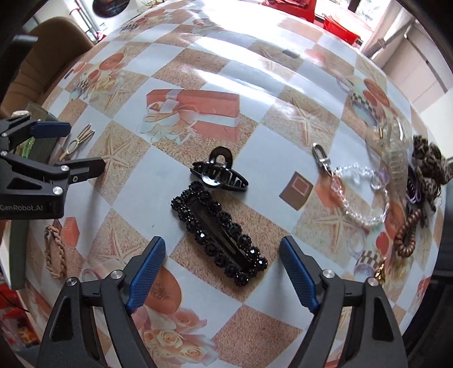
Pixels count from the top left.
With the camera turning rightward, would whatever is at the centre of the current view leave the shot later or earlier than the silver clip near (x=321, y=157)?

earlier

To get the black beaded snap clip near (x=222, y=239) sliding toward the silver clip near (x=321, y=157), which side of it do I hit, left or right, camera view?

left

